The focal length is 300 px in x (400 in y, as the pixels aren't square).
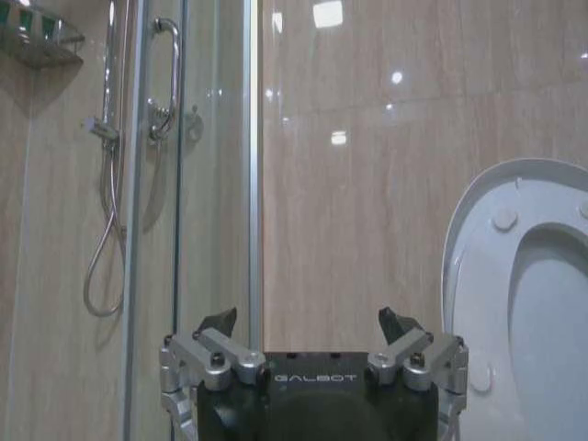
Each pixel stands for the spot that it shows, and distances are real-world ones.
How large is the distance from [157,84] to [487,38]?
0.864m

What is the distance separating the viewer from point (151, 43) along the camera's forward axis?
1.643ft

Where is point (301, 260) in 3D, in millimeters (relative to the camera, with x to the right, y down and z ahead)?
(20, 82, 843)

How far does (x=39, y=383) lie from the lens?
3.058 feet

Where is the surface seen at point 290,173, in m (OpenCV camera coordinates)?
(-0.012, -0.110, 0.895)

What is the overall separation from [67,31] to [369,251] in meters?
1.116

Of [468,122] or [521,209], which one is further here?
[468,122]

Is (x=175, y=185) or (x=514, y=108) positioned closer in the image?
(x=175, y=185)

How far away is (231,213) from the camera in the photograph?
0.773m

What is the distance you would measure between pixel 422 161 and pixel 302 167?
33.7 cm

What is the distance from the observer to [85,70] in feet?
3.264

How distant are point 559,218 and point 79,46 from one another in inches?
53.17

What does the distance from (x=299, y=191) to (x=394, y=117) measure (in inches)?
12.46

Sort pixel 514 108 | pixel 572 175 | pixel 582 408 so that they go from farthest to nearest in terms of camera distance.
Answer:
pixel 514 108 → pixel 572 175 → pixel 582 408

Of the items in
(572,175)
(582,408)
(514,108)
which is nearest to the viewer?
(582,408)

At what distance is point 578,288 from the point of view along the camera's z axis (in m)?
0.494

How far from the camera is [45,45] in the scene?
3.183 ft

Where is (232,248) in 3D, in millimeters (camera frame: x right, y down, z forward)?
(-160, 52, 773)

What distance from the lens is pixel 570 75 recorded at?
30.15 inches

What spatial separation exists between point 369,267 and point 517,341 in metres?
0.357

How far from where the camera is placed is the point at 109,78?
948mm

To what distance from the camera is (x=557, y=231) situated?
0.501m
